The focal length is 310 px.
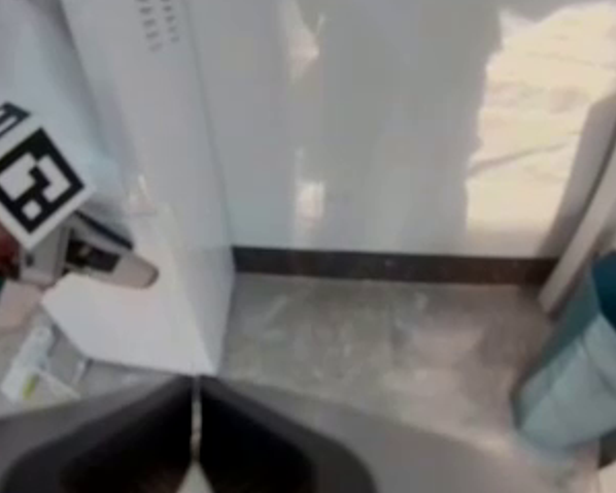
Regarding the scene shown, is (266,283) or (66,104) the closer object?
(66,104)

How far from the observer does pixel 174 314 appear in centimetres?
41.7

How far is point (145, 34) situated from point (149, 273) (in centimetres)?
25.0

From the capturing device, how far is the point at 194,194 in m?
0.42

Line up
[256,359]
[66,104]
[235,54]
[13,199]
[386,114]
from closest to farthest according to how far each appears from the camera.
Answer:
[13,199] → [66,104] → [235,54] → [386,114] → [256,359]

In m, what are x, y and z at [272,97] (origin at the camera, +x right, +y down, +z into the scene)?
(-0.047, -0.245, 0.485)

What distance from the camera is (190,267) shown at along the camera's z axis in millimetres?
408

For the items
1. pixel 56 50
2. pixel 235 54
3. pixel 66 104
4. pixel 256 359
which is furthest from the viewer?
pixel 256 359

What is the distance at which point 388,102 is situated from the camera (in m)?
0.49

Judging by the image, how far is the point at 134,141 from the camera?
241 mm

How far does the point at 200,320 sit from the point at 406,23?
1.793 feet

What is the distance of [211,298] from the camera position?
1.710 feet

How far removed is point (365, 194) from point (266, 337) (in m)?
0.34

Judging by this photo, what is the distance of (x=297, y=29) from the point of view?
1.360 feet

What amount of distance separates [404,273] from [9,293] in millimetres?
733

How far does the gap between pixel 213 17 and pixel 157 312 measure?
0.46 m

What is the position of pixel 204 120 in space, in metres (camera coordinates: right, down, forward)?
(-0.162, -0.212, 0.472)

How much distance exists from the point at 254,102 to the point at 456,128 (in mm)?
345

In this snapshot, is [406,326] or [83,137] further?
[406,326]

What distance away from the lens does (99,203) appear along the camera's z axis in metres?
0.27

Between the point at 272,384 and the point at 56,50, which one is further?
the point at 272,384

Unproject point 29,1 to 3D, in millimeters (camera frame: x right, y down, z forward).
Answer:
(-227, -226, 152)

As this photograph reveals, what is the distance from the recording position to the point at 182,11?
1.152ft
